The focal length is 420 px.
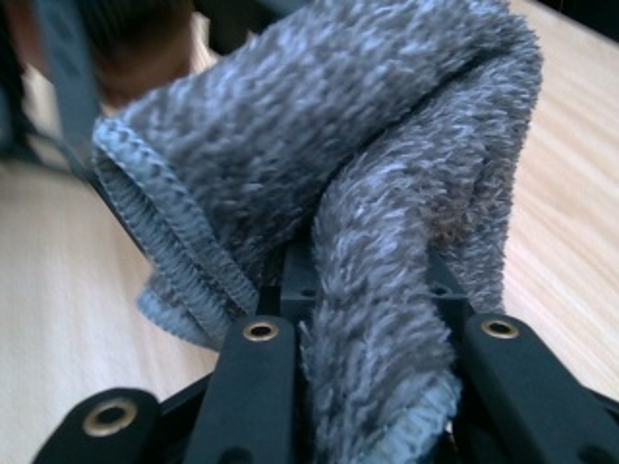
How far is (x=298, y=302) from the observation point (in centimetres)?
7.9

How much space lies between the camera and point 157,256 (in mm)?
92

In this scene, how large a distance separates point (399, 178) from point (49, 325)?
0.202 meters

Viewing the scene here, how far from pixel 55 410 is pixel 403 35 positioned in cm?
20.2

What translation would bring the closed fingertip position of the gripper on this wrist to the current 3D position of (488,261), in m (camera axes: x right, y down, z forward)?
(0.039, 0.002, 0.005)

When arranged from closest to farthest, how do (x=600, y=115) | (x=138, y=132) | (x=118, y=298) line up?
(x=138, y=132), (x=118, y=298), (x=600, y=115)

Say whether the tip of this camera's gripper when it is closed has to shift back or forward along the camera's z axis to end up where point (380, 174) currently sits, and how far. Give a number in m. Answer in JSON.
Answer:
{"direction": "back", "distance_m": 0.028}

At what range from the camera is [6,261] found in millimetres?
234

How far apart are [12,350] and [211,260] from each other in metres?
0.171

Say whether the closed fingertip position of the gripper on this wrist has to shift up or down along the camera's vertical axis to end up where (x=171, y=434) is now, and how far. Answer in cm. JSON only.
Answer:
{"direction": "down", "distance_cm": 2.5}

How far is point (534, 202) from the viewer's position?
0.279 metres

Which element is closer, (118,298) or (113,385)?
(113,385)

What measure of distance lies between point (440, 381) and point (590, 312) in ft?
0.680

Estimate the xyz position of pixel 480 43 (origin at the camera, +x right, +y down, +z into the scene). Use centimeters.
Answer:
(3.7, -4.1, 8.9)

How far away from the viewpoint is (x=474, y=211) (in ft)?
0.354

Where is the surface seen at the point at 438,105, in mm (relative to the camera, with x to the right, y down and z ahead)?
(28, -27, 90)

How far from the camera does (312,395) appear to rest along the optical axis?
6.9 cm

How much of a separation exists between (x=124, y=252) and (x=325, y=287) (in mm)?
195

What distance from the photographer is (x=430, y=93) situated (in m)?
0.092

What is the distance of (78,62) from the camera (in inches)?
4.25

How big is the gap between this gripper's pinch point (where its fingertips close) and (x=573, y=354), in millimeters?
164

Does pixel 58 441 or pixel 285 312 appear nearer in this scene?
pixel 58 441

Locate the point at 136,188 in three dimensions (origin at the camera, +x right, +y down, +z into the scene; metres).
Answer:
(-0.034, -0.009, 0.084)

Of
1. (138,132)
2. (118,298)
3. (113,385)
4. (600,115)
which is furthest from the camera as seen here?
(600,115)

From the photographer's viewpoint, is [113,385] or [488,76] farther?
[113,385]

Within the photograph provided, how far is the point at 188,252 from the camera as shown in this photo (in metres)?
0.091

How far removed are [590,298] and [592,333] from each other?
23 millimetres
